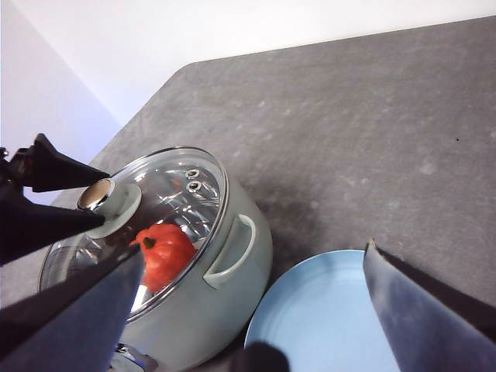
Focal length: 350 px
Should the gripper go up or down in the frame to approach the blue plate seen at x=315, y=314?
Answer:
down
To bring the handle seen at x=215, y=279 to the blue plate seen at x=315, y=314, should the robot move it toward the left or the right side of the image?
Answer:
right
